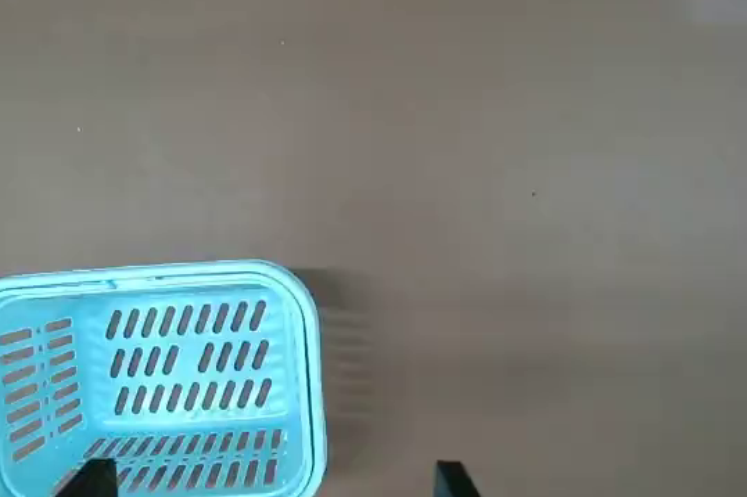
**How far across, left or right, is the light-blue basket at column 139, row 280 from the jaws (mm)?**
left 144 mm

